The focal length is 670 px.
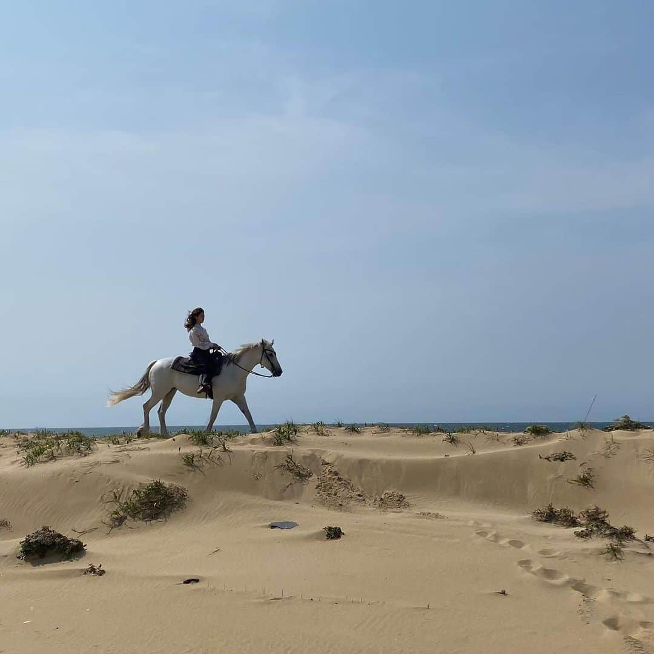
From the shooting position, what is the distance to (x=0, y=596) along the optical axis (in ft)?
20.0

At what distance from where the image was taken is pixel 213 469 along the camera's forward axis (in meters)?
10.1

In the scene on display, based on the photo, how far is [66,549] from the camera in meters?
7.27

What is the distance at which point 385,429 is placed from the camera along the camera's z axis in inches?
544

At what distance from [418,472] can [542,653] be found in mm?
5837

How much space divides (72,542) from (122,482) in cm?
211

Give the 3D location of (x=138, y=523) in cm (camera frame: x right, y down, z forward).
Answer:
(-245, 256, 873)

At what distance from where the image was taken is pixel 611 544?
24.9 ft

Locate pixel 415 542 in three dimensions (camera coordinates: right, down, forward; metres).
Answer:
(1.01, 2.46, 7.66)

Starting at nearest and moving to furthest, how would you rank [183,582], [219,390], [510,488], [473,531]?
[183,582] < [473,531] < [510,488] < [219,390]

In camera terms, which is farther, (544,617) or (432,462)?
(432,462)

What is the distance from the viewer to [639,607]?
586cm

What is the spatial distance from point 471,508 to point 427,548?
9.54 feet

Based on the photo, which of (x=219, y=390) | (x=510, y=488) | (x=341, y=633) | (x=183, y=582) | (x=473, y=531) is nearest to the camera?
(x=341, y=633)

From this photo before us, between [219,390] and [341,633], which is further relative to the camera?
[219,390]

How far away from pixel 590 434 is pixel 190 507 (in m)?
7.01

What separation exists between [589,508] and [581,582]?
343 cm

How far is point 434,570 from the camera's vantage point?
6.67m

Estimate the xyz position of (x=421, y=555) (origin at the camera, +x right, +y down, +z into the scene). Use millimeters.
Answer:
(1011, 2439, 7152)

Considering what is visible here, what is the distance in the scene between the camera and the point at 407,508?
9.61 meters

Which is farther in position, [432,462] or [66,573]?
[432,462]

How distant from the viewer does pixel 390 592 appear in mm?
6070

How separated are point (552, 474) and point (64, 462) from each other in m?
7.68
